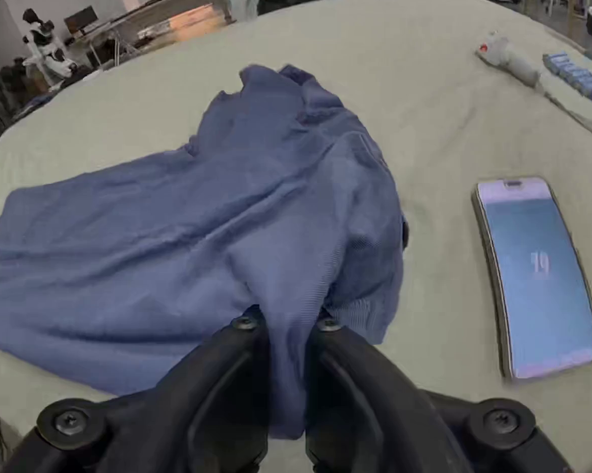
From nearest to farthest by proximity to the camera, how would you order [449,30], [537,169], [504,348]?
[504,348] < [537,169] < [449,30]

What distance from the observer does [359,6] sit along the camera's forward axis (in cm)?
61.5

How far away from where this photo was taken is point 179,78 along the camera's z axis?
514 mm

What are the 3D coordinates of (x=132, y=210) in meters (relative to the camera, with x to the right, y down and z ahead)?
(-0.170, -0.022, 0.268)

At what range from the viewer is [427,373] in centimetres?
14.8

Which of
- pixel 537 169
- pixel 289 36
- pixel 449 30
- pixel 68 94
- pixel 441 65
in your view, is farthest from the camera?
pixel 68 94

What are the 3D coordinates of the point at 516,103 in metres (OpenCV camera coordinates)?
(0.267, -0.143, 0.252)

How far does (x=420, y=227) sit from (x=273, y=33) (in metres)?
0.633

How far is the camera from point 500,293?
0.153 meters

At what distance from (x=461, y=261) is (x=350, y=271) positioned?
3.78 inches

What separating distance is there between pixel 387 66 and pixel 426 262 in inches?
12.38

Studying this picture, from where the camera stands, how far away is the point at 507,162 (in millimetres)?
212

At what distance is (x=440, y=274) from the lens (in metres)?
0.180

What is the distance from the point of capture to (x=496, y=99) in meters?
0.263

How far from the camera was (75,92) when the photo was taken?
78.4cm

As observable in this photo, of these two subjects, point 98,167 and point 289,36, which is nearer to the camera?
point 98,167

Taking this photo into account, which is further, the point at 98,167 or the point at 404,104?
the point at 98,167

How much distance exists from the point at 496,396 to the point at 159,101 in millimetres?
611

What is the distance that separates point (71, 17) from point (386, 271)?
6.183 m

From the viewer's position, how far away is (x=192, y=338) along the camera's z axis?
5.67 inches

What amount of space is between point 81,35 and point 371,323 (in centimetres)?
620.7

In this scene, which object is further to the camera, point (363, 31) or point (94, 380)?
point (363, 31)

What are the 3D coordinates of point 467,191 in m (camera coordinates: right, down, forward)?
(0.142, -0.031, 0.208)
